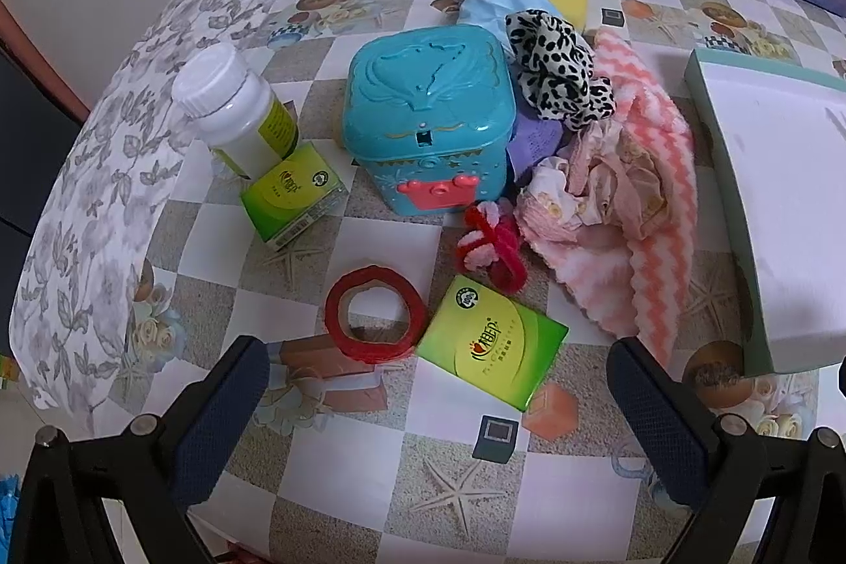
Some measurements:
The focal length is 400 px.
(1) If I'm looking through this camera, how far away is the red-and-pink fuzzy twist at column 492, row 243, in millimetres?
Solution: It's about 206 mm away.
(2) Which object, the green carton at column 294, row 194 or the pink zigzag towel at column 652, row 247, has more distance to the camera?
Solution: It's the green carton.
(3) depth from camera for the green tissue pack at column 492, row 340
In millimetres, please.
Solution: The camera is 186 mm from the green tissue pack at column 492, row 340.
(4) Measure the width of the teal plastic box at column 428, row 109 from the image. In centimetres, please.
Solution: It measures about 8.0 cm.
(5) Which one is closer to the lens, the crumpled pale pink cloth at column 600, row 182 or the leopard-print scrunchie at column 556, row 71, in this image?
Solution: Should be the leopard-print scrunchie.
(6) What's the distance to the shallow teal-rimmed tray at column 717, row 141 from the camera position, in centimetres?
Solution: It's roughly 20.8 cm from the lens.
